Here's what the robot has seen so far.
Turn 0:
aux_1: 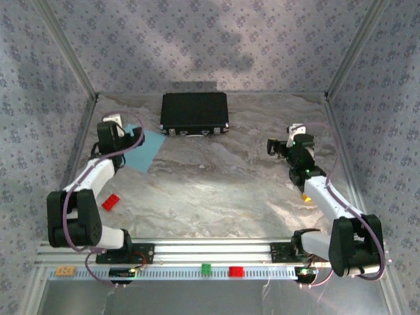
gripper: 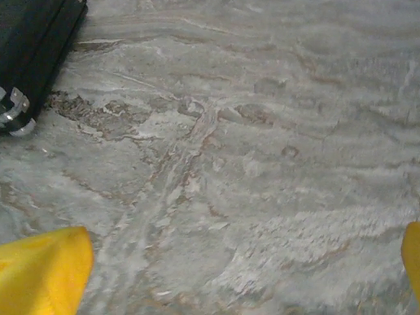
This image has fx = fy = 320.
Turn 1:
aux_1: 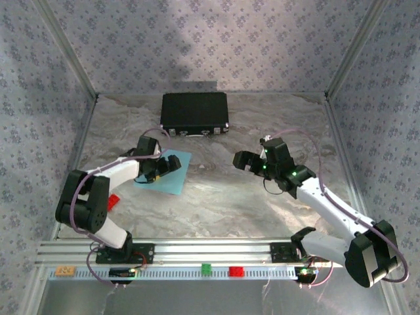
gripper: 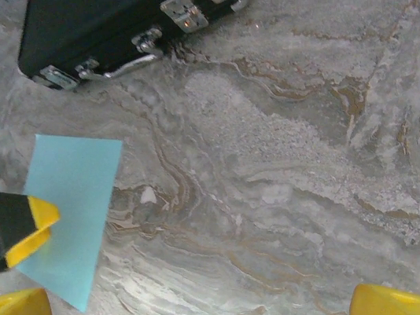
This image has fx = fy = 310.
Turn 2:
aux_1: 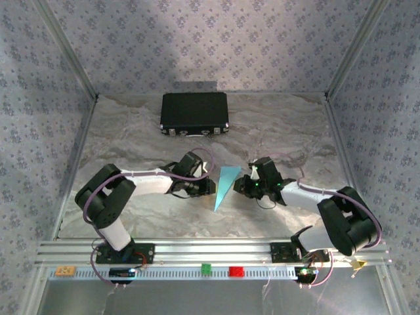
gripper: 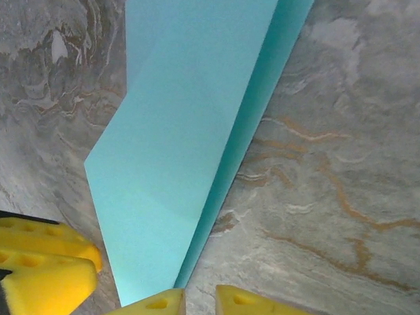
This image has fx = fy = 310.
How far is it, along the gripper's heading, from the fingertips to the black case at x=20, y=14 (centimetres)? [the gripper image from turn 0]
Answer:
24.3 centimeters
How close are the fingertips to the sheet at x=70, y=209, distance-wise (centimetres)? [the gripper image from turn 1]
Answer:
33.3 centimeters
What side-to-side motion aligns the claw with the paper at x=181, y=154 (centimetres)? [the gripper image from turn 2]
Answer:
left 0.7 centimeters
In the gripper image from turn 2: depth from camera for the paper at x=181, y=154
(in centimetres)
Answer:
11.8 centimeters
